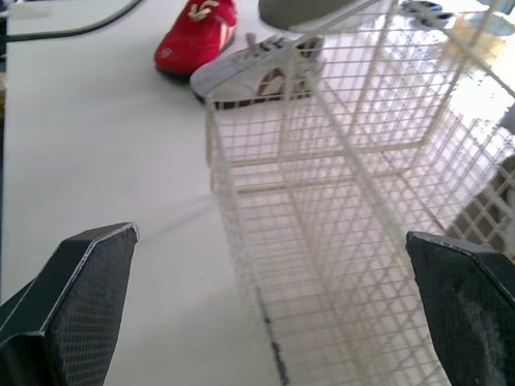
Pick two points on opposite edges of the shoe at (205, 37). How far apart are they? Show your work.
Physical size ≈ 6.9 cm
Opposite edges: (177, 18), (223, 49)
Size in pixels = √((223 − 177)² + (49 − 18)²) = 55 px
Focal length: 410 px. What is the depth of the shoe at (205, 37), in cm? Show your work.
Depth = focal length × physical size ÷ size in pixels = 410 × 6.9 ÷ 55 = 51.4 cm
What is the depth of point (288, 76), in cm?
30.3
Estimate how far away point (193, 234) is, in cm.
35.2
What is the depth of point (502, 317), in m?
0.07
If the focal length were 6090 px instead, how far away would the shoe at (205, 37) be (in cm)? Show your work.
Depth = focal length × physical size ÷ size in pixels = 6090 × 6.9 ÷ 55 = 764.0 cm
